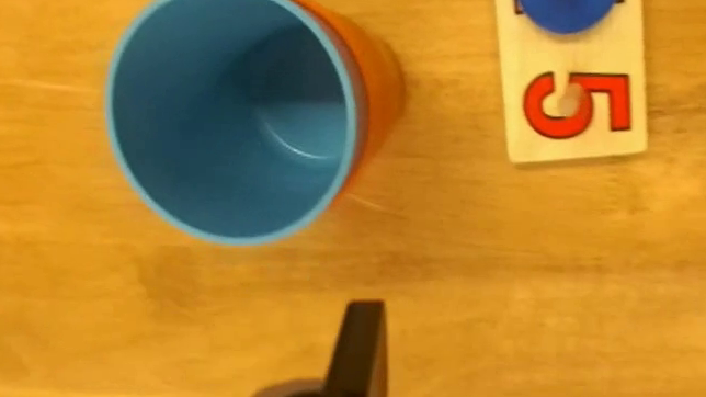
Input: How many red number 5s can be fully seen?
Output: There is one red number 5 fully in view.
Input: From the camera's point of view, is the blue disc at (589, 4) more than 60 centimetres away?
Output: nope
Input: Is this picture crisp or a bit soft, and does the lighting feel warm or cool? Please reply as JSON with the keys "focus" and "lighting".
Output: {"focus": "a bit soft", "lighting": "warm"}
Input: Give me the direct distance from the orange cup at (378, 78) to the hollow blue cup at (198, 117).
Output: approx. 6.7 centimetres
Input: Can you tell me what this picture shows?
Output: It looks down on a wooden surface holding an open cup that is blue inside and orange outside, a pale board with a red 5 and a round blue object on it, and a dark object poking in from the bottom edge.
